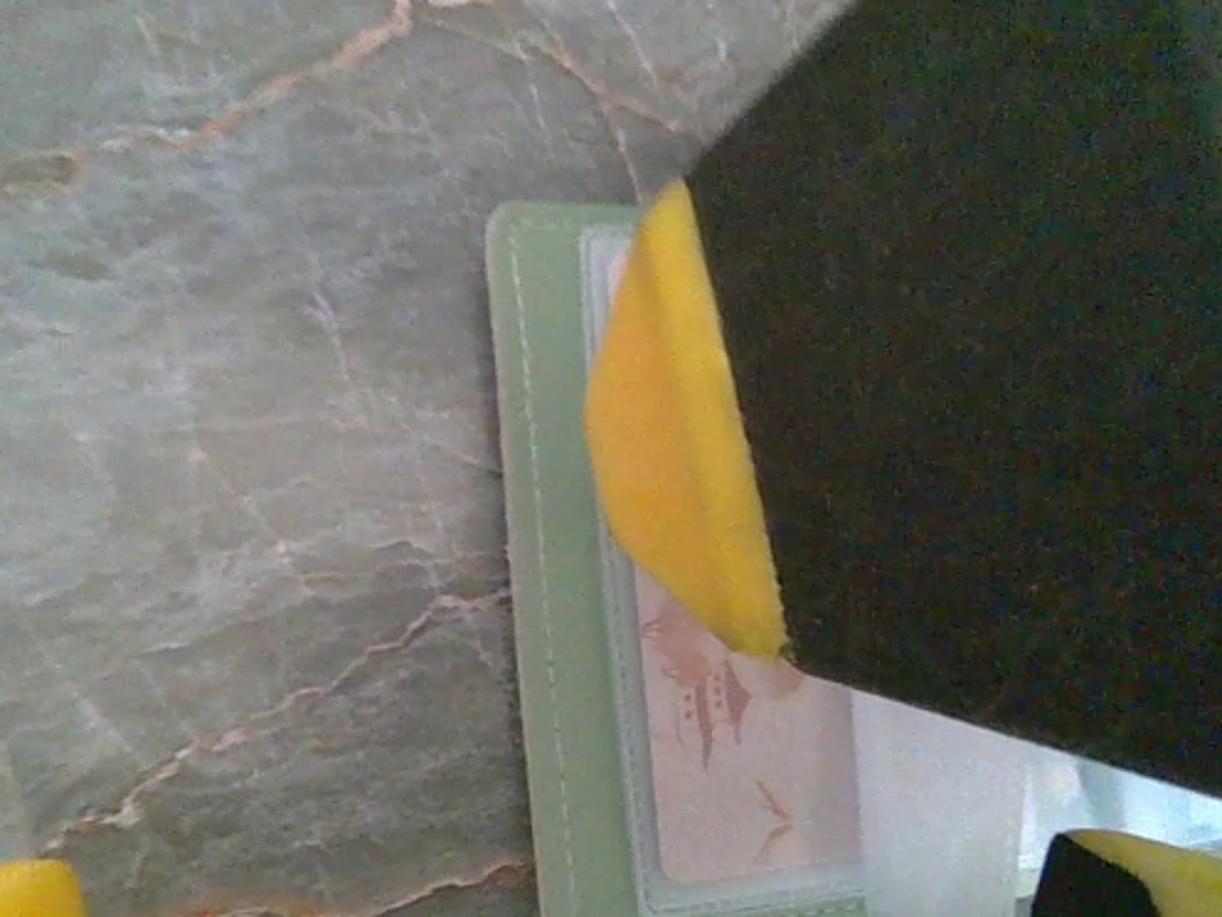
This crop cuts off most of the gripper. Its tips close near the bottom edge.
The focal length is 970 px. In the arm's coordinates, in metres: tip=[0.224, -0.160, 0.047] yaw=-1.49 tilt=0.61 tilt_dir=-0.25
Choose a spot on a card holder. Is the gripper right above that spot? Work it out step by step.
Card holder: at (695, 819)
Spot straight below the gripper: (495, 815)
Gap right in the picture ≈ 0.028 m
Gap up in the picture ≈ -0.001 m
Picture right, in the arm's axes = (cos(yaw), sin(yaw)) = (cos(-1.49), sin(-1.49)) = (0.081, -0.997)
Picture up, in the arm's axes = (-sin(yaw), cos(yaw)) = (0.997, 0.081)
Move = gap right × picture right + gap up × picture up = 0.028 × (0.081, -0.997) + (-0.001) × (0.997, 0.081) = (0.001, -0.028) m
Goal = tip + move = (0.224, -0.160) + (0.001, -0.028) = (0.225, -0.188) m
Length of the move = √(0.001² + (-0.028)²) = 0.028 m
Lined up (within 0.02 m)? 0.028 ≥ 0.02, so no
